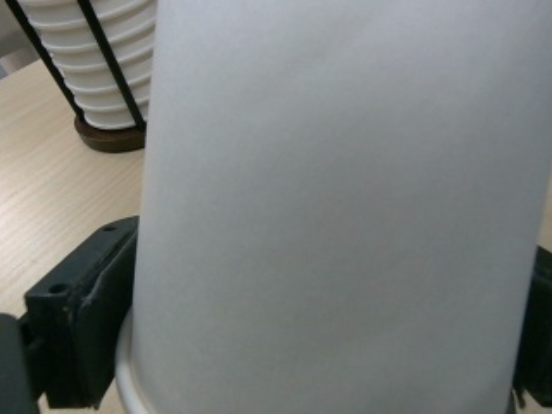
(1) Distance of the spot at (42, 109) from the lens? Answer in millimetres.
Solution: about 351 mm
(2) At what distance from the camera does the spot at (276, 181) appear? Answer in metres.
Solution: about 0.048 m
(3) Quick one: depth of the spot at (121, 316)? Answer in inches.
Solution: about 3.1 in
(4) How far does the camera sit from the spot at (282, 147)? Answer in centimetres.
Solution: about 4.8 cm
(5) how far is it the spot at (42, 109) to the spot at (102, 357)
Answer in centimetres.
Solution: about 36.0 cm
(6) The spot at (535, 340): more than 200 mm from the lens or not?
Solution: no
